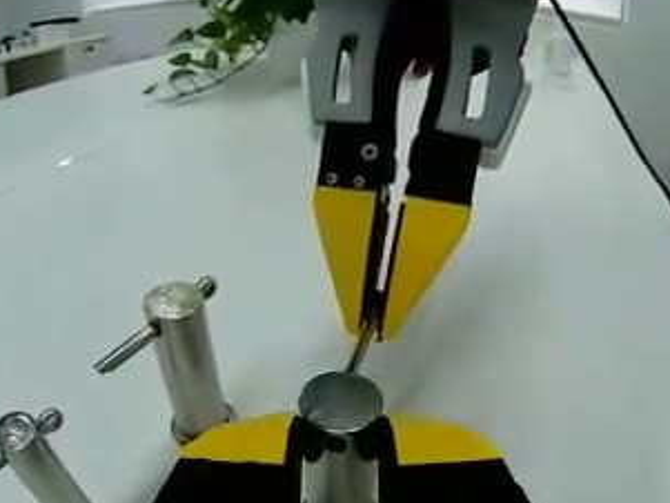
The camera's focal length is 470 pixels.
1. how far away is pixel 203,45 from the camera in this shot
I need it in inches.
About 27.6 in.
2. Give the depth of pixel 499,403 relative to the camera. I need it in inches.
About 7.1 in.
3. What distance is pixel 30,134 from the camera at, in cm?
About 54.4 cm.
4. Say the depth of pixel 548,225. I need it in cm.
About 31.8 cm.
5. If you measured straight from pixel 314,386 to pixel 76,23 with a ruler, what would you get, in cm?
About 414.9 cm.
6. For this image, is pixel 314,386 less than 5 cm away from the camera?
No.
